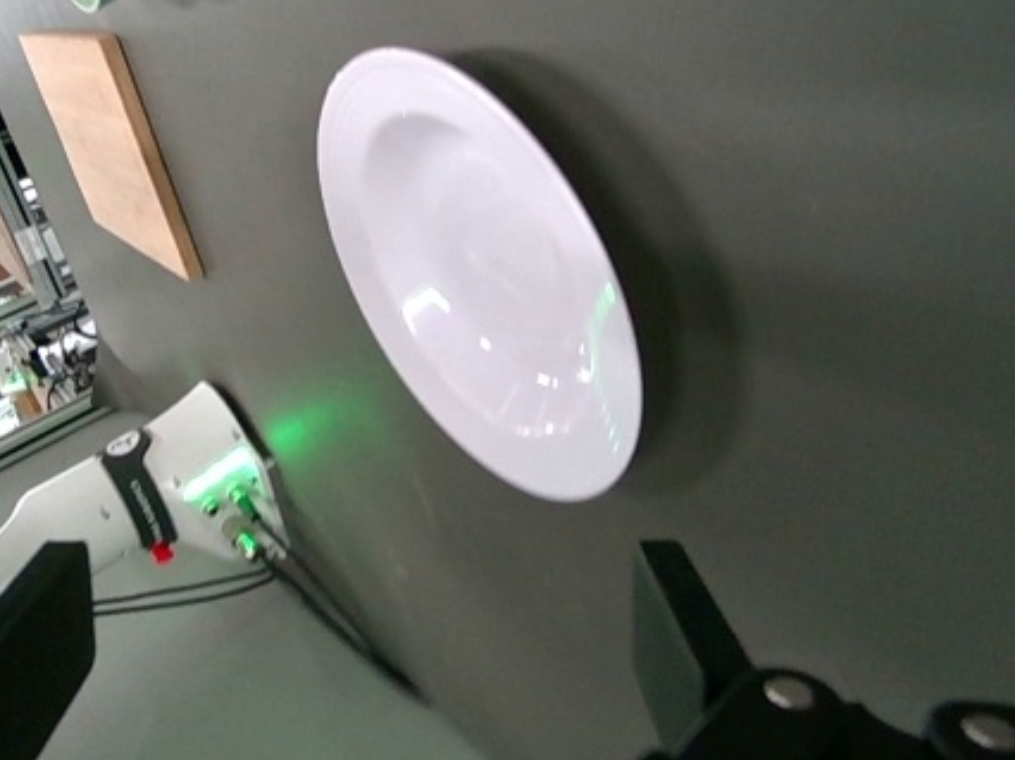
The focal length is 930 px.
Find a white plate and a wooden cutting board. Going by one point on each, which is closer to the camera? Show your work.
White plate: pixel (480, 272), depth ≈ 44.4 cm
Wooden cutting board: pixel (82, 70), depth ≈ 88.5 cm
Compare the depths: 44.4 < 88.5
Closer to the camera: white plate
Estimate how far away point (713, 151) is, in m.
0.31
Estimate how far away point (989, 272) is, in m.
0.25
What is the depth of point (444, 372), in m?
0.48
